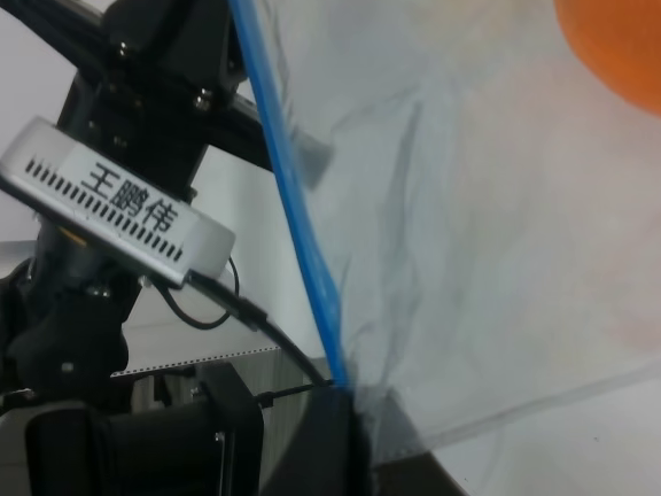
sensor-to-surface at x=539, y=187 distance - 263 mm
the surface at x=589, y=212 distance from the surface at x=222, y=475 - 401 mm
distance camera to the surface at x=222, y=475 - 556 mm
